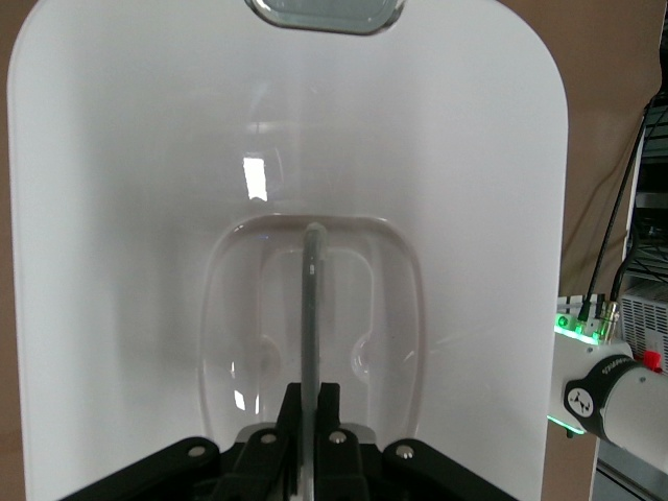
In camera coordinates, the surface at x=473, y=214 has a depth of 7.3 inches.
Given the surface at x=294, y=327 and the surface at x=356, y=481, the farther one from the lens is the surface at x=294, y=327.
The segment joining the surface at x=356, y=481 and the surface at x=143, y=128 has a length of 6.0 inches.
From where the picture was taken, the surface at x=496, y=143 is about 7.1 inches away.
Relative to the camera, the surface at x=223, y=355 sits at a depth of 7.3 inches.
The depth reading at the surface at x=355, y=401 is 7.7 inches.
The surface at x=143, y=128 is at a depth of 6.5 inches.
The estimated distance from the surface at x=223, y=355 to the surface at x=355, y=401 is 2.6 inches.
